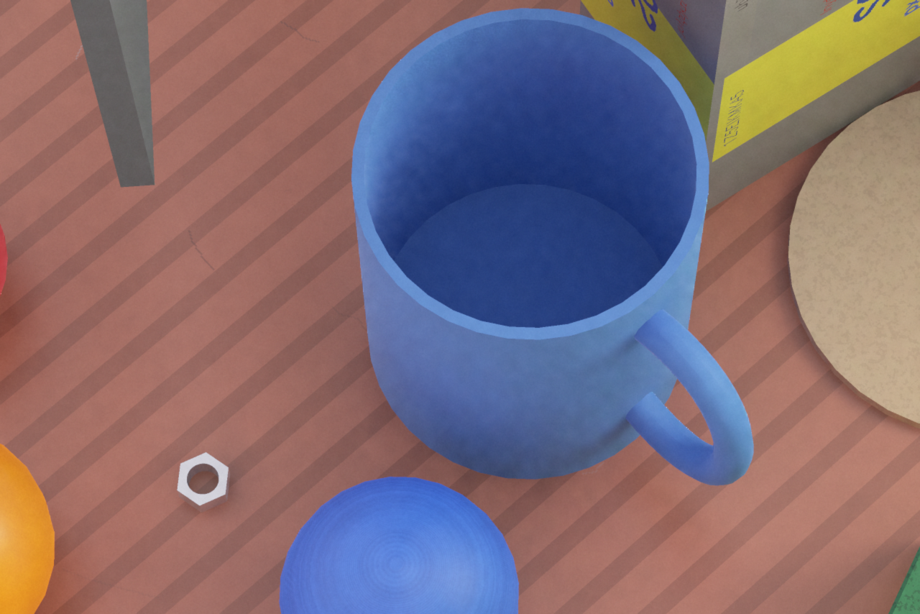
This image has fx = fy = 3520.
Input: Is point (95, 84) or is point (599, 442) the farther one from the camera? Reply in plain English.
Output: The more distant is point (599, 442).
Input: Work out how far the nut seen at (195, 468) is from the mug seen at (539, 231). Reply in plain English.
Output: Roughly 0.114 meters.
Input: Compute the depth of point (392, 189) in camera coordinates. Reply in plain English.
Output: Roughly 0.913 meters.
Input: Along the viewing direction, how far away is the nut seen at (195, 468)? Reply in plain English.
Output: Around 0.938 meters.
Input: Report the depth value at the mug seen at (539, 231). Reply in plain English.
Output: I'd estimate 0.960 meters.
